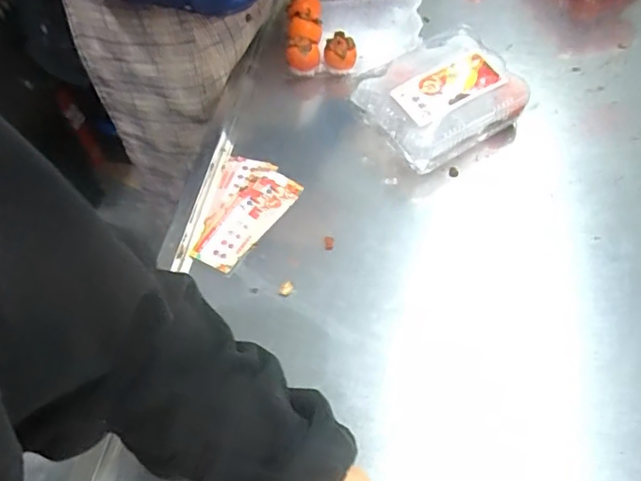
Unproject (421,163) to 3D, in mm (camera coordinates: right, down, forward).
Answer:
(115, -87, 629)

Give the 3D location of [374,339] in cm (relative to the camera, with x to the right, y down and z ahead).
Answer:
(5.4, 9.8, 55.4)

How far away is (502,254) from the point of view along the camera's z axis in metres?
0.605

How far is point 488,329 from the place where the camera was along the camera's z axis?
21.99 inches

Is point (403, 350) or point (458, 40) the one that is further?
point (458, 40)

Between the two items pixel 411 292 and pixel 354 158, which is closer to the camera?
pixel 411 292

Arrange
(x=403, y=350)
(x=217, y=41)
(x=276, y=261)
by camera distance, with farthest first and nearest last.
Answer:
(x=217, y=41) > (x=276, y=261) > (x=403, y=350)

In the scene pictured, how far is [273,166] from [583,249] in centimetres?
36.3

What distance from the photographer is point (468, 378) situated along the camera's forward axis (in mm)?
531

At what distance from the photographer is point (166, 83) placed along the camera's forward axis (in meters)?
0.691

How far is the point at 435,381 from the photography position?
53.0cm

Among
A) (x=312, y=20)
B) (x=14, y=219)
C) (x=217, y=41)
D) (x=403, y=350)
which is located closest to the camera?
(x=14, y=219)

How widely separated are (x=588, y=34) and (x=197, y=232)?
2.181ft

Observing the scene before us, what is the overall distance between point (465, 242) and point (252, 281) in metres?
0.236

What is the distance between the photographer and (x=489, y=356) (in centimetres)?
54.4

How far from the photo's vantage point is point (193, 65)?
2.263ft

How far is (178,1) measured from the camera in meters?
0.568

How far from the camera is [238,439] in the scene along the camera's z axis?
1.152ft

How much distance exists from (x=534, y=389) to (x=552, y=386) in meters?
0.019

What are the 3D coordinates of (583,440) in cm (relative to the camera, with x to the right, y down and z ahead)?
(23.9, 18.2, 48.9)

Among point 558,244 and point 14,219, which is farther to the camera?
point 558,244

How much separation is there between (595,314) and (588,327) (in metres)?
0.018

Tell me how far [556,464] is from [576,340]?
125 millimetres
